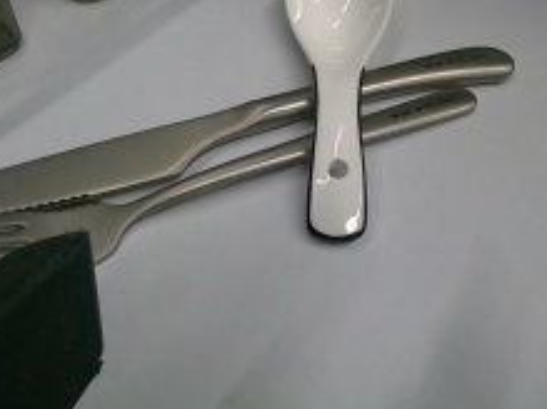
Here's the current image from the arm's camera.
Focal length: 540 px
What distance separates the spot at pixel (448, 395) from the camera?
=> 13.2 centimetres.
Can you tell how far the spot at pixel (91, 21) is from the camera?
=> 22.2 centimetres.
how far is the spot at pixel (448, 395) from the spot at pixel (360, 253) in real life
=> 4.6 centimetres.
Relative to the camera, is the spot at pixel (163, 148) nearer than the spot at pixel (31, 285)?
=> No.
